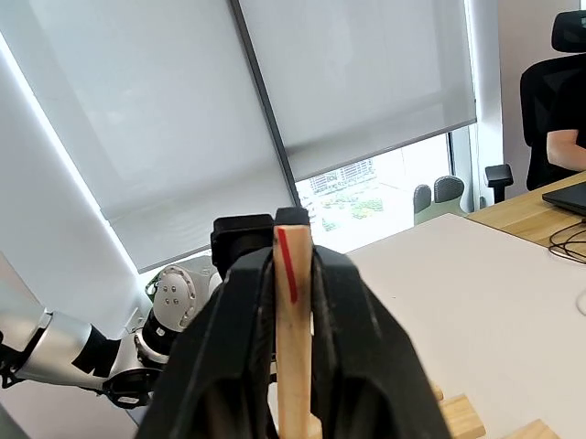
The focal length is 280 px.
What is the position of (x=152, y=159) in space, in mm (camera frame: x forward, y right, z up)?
(1414, -711, 384)

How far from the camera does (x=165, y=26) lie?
4.052 feet

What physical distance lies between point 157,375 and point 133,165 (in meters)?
1.368

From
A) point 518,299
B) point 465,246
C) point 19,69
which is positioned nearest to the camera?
point 518,299

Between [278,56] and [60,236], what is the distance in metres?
1.281

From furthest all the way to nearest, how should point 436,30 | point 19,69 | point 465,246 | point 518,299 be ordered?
point 436,30 → point 19,69 → point 465,246 → point 518,299

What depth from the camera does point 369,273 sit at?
60.1 centimetres

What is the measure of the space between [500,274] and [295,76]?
4.387ft

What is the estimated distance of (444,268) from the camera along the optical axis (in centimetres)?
53.9

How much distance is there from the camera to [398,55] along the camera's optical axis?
1.467m

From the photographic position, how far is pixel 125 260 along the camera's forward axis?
1540 millimetres

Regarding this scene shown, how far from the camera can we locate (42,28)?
114.4 cm

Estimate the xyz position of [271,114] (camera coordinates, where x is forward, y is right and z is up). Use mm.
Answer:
(1444, -109, 626)

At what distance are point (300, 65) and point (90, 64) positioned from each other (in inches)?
37.89

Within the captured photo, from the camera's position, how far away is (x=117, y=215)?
1.480 meters

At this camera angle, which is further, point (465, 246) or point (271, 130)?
point (271, 130)

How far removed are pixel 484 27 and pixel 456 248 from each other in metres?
1.336

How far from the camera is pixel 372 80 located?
149.5 centimetres

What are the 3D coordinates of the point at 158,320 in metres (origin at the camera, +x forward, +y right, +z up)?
(0.291, -0.140, -0.089)

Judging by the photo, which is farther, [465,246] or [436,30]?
[436,30]

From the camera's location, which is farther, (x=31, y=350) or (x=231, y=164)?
(x=231, y=164)

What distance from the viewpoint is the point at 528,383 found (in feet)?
1.024

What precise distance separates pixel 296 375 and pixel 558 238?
2.129 feet
